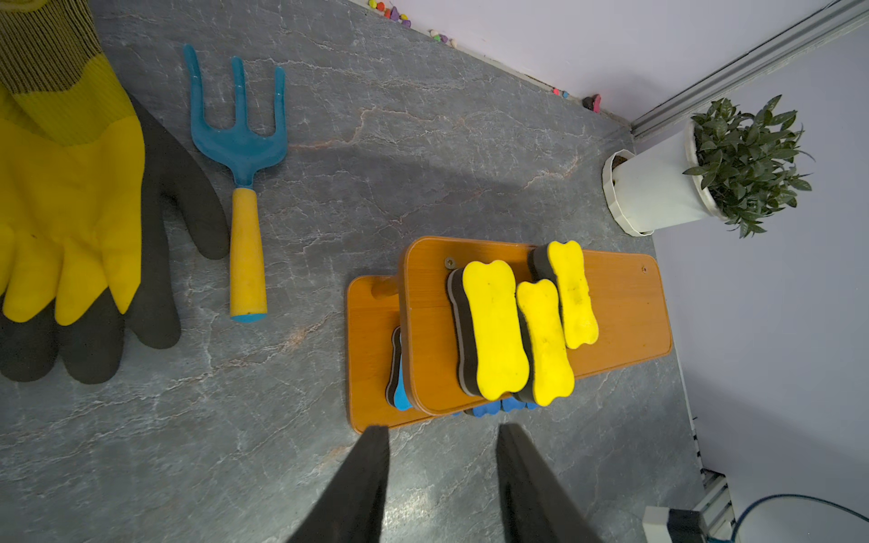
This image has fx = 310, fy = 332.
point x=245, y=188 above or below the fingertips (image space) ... Above.
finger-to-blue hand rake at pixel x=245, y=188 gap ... 24.9 cm.
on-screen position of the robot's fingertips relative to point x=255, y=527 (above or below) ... Above.
